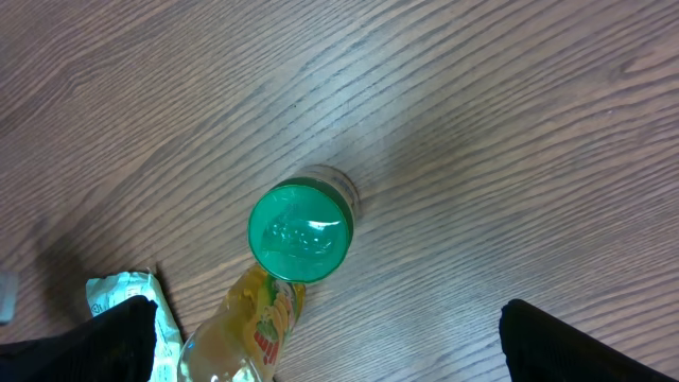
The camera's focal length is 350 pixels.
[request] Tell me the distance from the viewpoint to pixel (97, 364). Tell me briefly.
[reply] From where the picture was taken, pixel (97, 364) is about 0.072m away.
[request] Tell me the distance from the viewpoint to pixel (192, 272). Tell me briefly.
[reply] From where the picture was taken, pixel (192, 272) is about 0.324m away.
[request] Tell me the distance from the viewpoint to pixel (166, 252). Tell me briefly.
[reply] From where the picture was taken, pixel (166, 252) is about 0.323m away.
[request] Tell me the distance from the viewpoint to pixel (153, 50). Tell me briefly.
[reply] From where the picture was taken, pixel (153, 50) is about 0.286m away.
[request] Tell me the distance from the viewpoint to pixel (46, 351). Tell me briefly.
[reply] From where the picture was taken, pixel (46, 351) is about 0.063m away.
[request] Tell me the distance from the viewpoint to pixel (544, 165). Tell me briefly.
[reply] From where the picture was taken, pixel (544, 165) is about 0.266m away.
